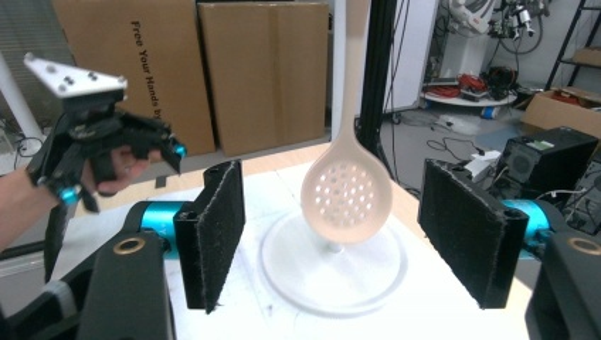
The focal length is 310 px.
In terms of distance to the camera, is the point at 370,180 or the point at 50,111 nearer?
the point at 370,180

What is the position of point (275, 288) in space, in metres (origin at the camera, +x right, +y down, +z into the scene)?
(-0.031, 0.151, 0.392)

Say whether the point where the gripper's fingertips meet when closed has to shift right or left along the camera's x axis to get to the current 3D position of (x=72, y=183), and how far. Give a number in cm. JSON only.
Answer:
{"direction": "left", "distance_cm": 22.0}

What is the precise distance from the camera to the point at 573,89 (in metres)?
2.240

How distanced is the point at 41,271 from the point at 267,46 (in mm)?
1539

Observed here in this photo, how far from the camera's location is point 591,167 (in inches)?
51.28

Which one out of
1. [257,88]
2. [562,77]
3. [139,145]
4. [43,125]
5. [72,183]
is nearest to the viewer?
[72,183]

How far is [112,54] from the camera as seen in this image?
5.175 ft

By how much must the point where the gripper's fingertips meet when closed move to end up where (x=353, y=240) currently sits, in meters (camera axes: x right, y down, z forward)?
(0.049, 0.070, 0.220)

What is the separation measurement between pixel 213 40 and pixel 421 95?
1834mm

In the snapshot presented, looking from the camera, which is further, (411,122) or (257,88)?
(411,122)

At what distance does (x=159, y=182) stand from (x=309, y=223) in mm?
436

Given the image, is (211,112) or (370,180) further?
(211,112)

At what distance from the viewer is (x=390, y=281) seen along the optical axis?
0.395 meters

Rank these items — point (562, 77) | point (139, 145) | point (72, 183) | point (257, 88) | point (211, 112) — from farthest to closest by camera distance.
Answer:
point (562, 77)
point (211, 112)
point (257, 88)
point (139, 145)
point (72, 183)

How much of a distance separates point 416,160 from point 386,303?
1766 millimetres

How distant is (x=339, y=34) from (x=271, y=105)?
5.729 feet

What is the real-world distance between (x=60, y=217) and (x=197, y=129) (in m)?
1.595

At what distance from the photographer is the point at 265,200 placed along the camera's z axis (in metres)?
0.562

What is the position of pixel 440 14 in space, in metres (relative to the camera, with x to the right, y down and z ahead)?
(1.158, -1.284, 2.538)

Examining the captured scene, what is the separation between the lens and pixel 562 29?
2.545 meters

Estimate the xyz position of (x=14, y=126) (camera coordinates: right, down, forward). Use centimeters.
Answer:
(-182.9, -27.4, 196.2)

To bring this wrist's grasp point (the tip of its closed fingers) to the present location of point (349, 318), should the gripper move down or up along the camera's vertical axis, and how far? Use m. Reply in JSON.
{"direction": "down", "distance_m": 0.169}

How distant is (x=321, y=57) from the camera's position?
197.7cm

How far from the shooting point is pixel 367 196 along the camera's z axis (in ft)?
1.125

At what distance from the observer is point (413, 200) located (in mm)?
570

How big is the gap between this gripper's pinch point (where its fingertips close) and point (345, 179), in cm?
23.3
